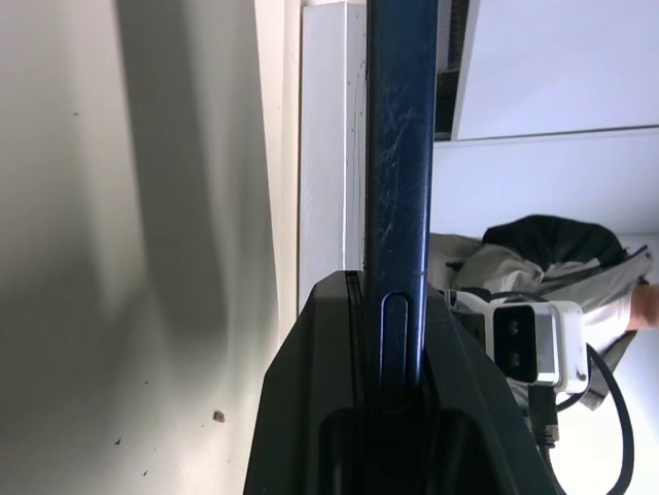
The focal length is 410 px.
**Please compute the straight-line distance between the spot at pixel (309,67) and the phone located at (399,155). I need it in metres.**
approx. 0.202m

**How far does the phone located at (399,155) lie from the point of view of this shot? I need it in metres.**
approx. 0.061m

**Could you tell me how far apart the spot at pixel (96,286) and the spot at pixel (122,243) really are? I need it in metres.**
approx. 0.012m

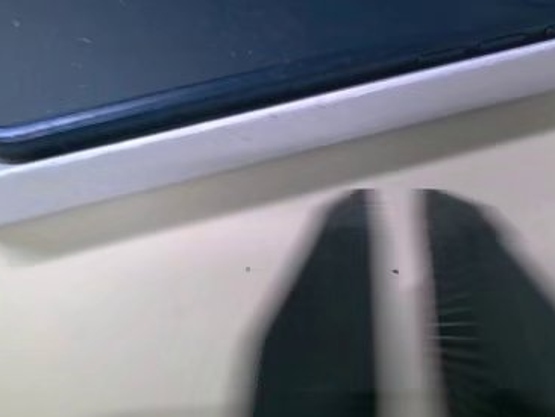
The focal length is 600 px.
**Please compute the straight-line distance between the spot at pixel (487,15) and the box wall located at (320,117). I need it in metres.**
approx. 0.042m

**How far does the box wall located at (320,117) lie from the point of view of this shot? I need it in metres.**
approx. 0.119m

**Could you tell me how far apart the spot at pixel (172,225) and the spot at pixel (244,20) really are? I need it in metres.**
approx. 0.045m

